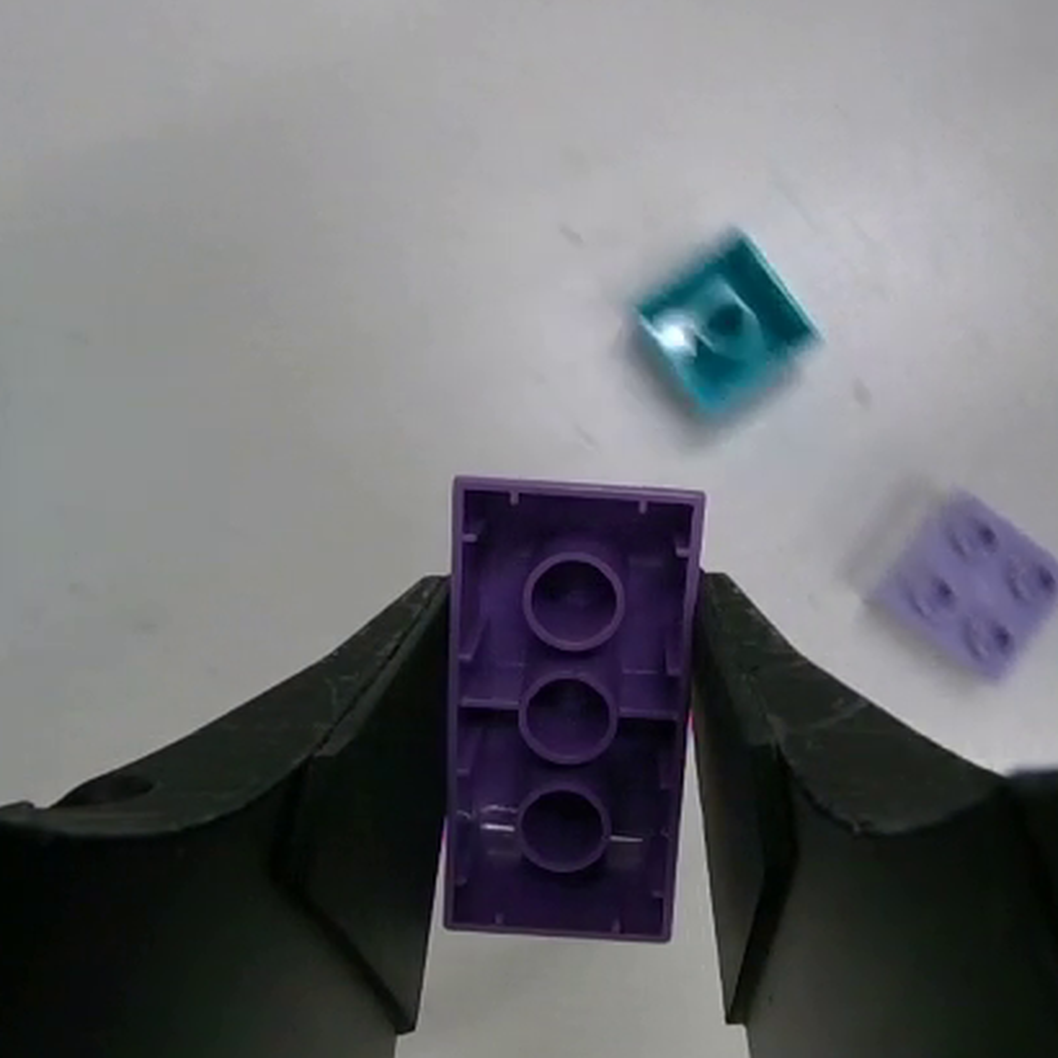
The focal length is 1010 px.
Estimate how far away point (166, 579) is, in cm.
24.5
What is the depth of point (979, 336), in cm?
24.8
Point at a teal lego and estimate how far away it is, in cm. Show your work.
Position in the image: (723, 326)
Endpoints: (668, 370), (783, 287)
Span in the image = sqrt((783 - 668)^2 + (370 - 287)^2) = 142 px
Physical span ≈ 3.2 cm
Depth = focal length * physical span / span in the image = 1010 * 3.2 / 142 = 22.8 cm
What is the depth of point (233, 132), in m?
0.26
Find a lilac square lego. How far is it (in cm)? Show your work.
Position in the image: (976, 587)
Endpoints: (914, 542), (1036, 633)
Span in the image = sqrt((1036 - 914)^2 + (633 - 542)^2) = 152 px
Physical span ≈ 3.4 cm
Depth = focal length * physical span / span in the image = 1010 * 3.4 / 152 = 22.6 cm
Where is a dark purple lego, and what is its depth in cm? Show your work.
Position in the image: (576, 579)
Endpoints: (552, 932), (579, 486)
Span in the image = sqrt((579 - 552)^2 + (932 - 486)^2) = 447 px
Physical span ≈ 5.8 cm
Depth = focal length * physical span / span in the image = 1010 * 5.8 / 447 = 13.1 cm
